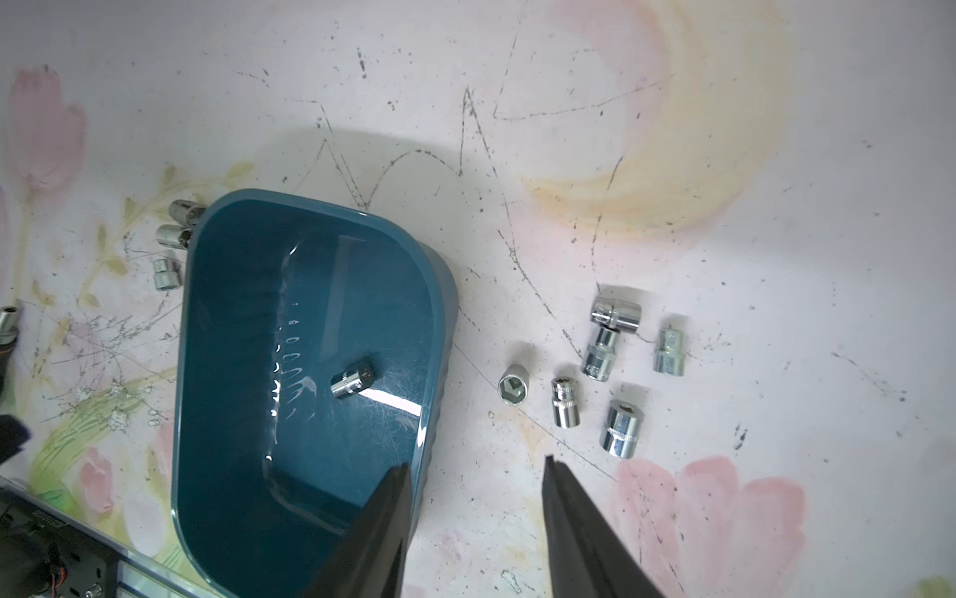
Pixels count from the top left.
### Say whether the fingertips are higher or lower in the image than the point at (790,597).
The fingertips are higher in the image.

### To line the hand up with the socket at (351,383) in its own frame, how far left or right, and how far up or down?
Move 0.09 metres to the left and 0.07 metres down.

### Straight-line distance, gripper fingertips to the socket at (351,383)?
0.16 metres, roughly.

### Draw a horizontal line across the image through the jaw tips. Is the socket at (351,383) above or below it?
In the image, the socket at (351,383) is above the jaw tips.

